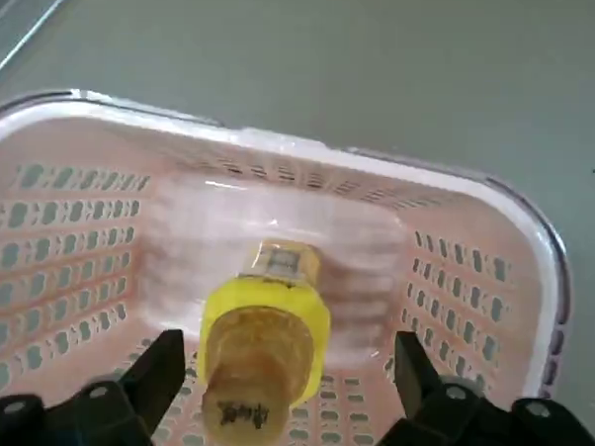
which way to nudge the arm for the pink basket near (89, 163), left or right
left

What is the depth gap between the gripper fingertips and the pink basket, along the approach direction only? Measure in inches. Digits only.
3.2

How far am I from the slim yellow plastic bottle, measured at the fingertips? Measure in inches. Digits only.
0.5

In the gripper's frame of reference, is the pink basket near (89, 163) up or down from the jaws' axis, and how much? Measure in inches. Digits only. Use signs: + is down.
-2.8

